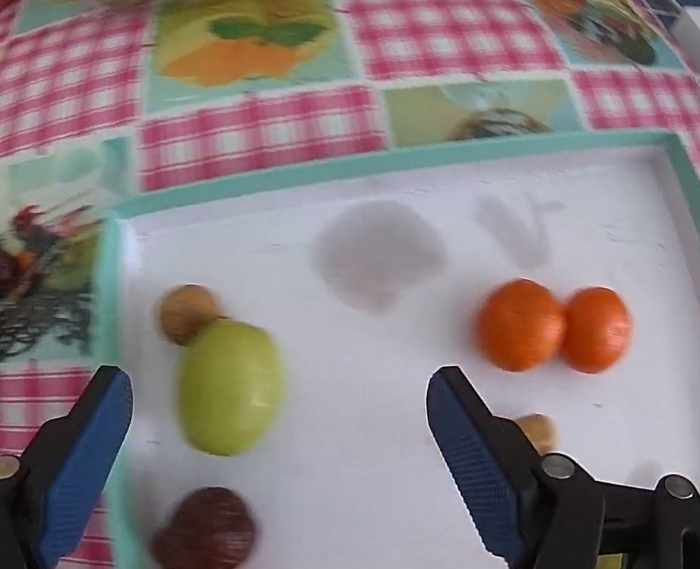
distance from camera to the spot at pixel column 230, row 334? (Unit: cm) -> 15.6 centimeters.
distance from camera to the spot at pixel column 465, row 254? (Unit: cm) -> 20.2 centimeters.
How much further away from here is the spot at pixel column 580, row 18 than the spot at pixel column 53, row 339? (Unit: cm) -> 6.4 centimeters.
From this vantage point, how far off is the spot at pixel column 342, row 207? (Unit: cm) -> 20.6 centimeters.
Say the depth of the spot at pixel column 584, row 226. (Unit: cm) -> 20.9 centimeters.
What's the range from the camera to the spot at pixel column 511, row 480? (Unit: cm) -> 7.4 centimeters.
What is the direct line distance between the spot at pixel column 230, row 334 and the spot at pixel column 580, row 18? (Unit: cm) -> 29.3 centimeters.
